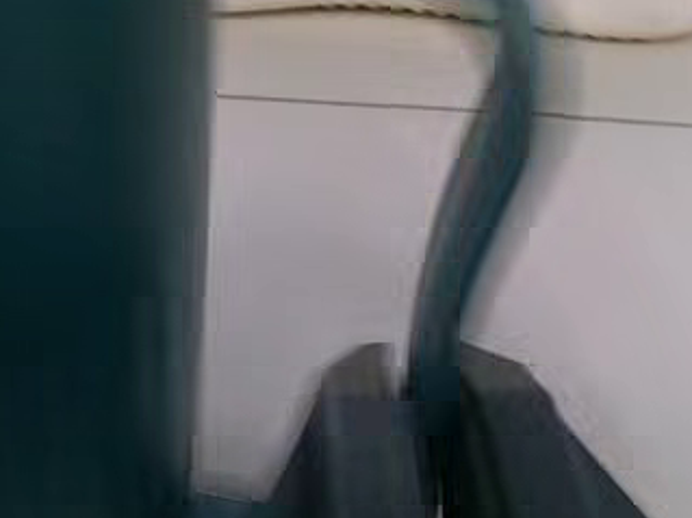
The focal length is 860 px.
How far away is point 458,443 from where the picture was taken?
7.4 cm

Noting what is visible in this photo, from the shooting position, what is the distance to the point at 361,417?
7.0cm

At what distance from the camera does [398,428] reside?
2.70 inches

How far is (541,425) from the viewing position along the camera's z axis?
7.2 cm

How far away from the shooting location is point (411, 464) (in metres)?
0.07

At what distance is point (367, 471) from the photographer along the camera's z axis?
0.07 m

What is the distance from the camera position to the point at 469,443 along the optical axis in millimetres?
72
